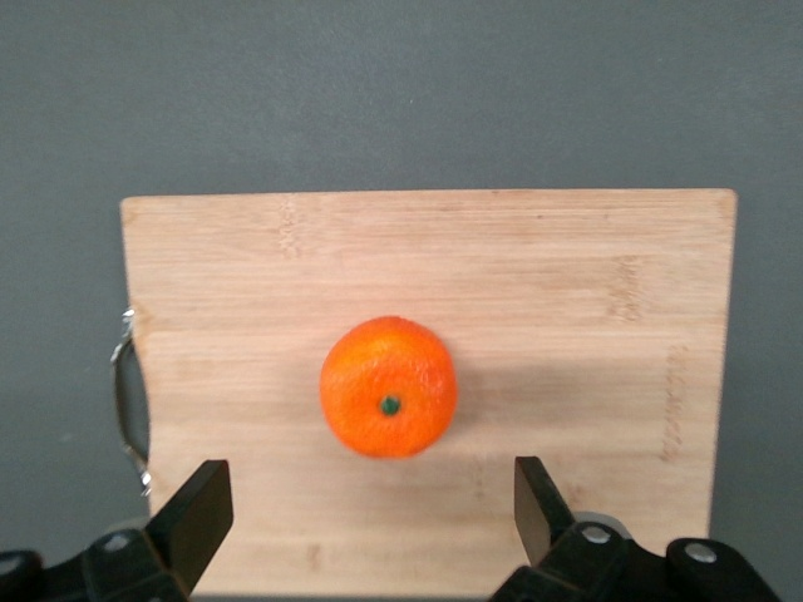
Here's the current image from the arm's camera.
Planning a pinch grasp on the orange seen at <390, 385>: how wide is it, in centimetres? I'd estimate 6.5 cm.
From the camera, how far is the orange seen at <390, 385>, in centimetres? Depth: 21.9 cm.
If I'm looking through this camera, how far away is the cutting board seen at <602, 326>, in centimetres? Approximately 26.6 cm.
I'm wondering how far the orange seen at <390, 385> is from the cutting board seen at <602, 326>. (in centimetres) About 12.6 cm.
